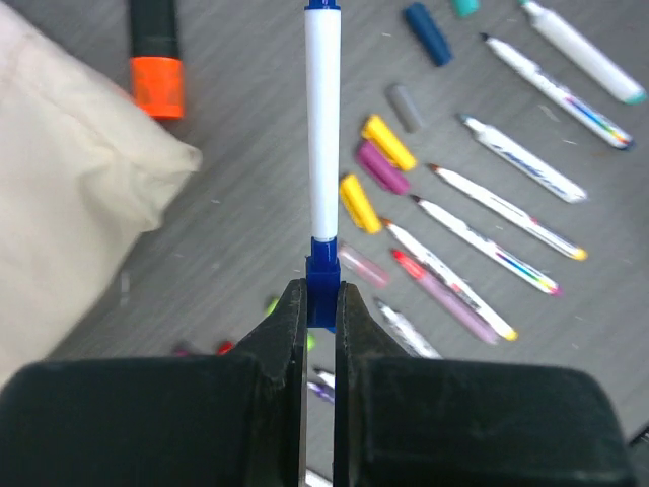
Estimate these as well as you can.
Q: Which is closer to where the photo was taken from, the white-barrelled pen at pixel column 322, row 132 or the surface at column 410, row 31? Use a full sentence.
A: Comparing how far the white-barrelled pen at pixel column 322, row 132 and the surface at column 410, row 31 are from the camera, the nearer is the white-barrelled pen at pixel column 322, row 132.
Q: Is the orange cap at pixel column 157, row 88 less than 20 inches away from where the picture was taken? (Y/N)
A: Y
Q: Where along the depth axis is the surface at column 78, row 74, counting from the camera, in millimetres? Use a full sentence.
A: The surface at column 78, row 74 is at a depth of 193 millimetres.
